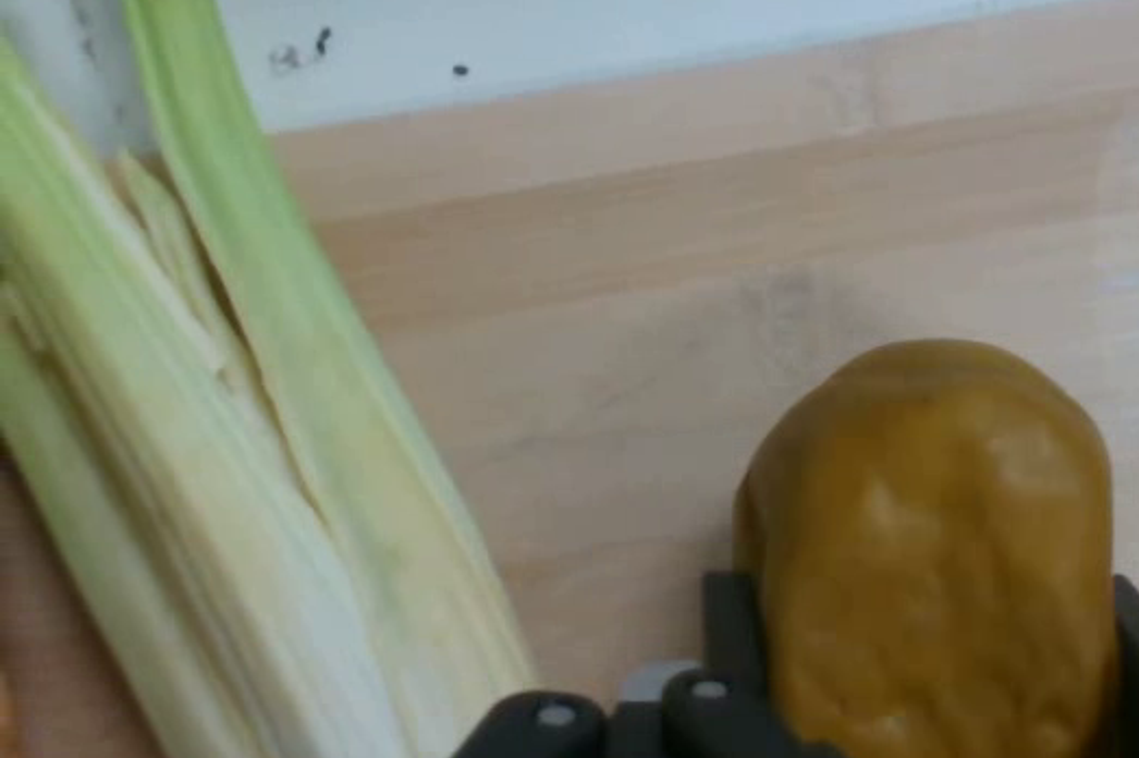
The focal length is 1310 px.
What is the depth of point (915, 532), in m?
0.152
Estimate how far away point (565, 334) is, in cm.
25.2
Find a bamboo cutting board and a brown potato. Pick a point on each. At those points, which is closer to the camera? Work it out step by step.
Bamboo cutting board: pixel (654, 251), depth ≈ 25.5 cm
Brown potato: pixel (937, 558), depth ≈ 15.1 cm
Comparison: 15.1 < 25.5
Closer: brown potato
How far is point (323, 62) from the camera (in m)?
0.270
